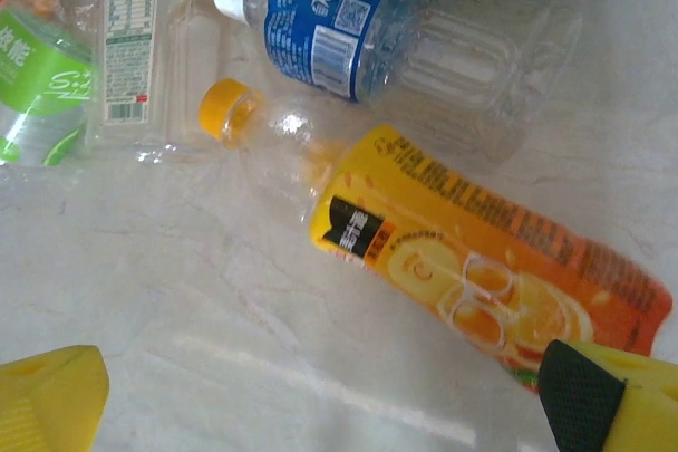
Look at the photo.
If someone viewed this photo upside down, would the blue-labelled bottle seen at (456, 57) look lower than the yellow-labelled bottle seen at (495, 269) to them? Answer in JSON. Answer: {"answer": "yes"}
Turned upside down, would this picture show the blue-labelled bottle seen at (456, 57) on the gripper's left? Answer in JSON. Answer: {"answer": "yes"}
